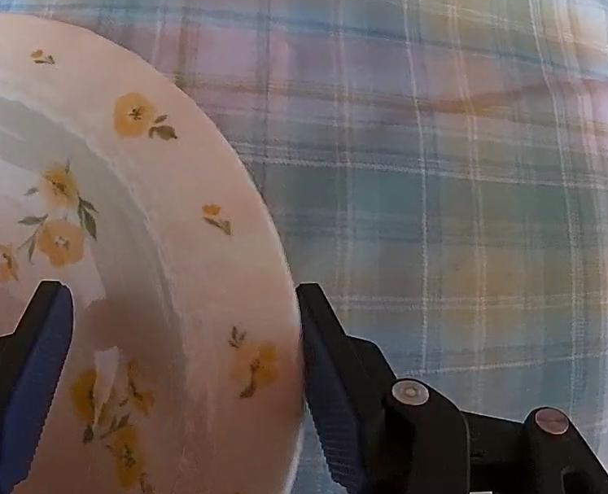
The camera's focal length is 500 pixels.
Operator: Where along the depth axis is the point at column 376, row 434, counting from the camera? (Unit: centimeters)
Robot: 7.7 centimeters
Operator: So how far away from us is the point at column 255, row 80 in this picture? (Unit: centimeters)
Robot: 17.9 centimeters
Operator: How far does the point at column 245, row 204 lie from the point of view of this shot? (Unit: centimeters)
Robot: 10.4 centimeters
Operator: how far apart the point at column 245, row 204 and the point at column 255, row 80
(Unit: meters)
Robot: 0.092 meters
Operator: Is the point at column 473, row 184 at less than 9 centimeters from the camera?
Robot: No
